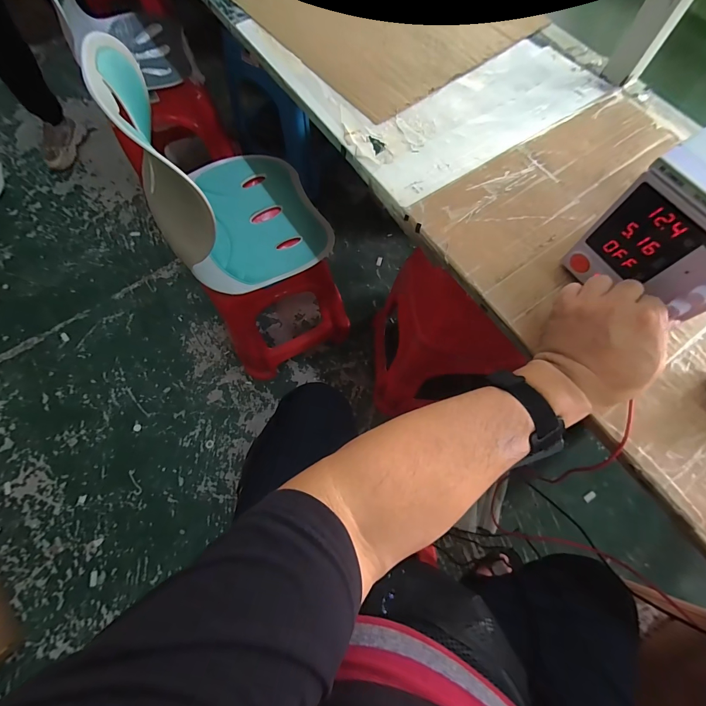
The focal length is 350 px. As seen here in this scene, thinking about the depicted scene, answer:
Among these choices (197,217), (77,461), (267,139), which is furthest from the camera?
(267,139)

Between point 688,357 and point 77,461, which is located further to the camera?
point 77,461

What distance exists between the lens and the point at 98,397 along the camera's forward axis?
3.683ft

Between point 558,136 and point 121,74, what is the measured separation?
0.644 metres

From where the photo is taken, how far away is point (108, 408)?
3.640 feet

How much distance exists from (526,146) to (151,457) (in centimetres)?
119.9

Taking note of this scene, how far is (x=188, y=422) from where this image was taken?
42.93 inches

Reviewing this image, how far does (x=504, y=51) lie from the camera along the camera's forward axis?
54.8 cm

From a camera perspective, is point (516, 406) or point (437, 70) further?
point (437, 70)

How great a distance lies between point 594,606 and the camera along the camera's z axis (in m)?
0.497

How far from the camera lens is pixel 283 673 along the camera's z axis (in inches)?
6.22

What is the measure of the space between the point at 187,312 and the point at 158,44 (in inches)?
30.48

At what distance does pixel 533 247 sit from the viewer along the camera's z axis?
0.423 meters

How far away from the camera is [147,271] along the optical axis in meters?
1.279

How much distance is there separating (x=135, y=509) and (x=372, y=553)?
103.9 cm

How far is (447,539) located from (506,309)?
83.5 centimetres

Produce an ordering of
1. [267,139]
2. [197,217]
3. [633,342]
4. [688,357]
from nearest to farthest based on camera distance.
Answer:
[633,342]
[688,357]
[197,217]
[267,139]

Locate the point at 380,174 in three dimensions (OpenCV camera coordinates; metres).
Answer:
(0.038, -0.241, 0.466)

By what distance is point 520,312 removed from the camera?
0.395 meters

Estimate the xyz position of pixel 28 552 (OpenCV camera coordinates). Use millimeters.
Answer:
(-906, 558, 963)

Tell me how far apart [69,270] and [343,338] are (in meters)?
1.051

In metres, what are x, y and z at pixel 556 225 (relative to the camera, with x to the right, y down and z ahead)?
(0.255, -0.160, 0.433)

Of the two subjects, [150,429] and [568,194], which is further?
[150,429]
